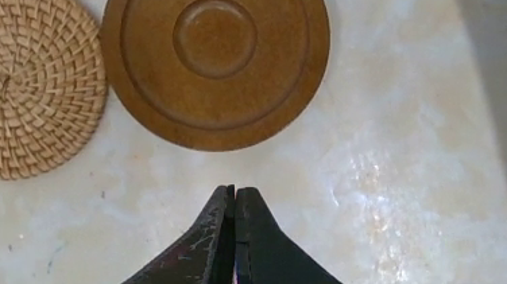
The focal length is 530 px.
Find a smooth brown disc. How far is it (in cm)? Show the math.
Location: (216, 22)
Edges: (101, 37), (328, 37)
Size in the image = 328 - 101 = 227 px
Real size ~ 10.8 cm
Distance from the camera = focal length * real size / size in the image = 530 * 10.8 / 227 = 25.2 cm
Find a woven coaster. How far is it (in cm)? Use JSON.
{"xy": [6, 72], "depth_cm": 25.6}
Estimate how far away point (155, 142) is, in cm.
26.2
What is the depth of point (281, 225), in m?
0.262
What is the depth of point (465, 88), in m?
0.265
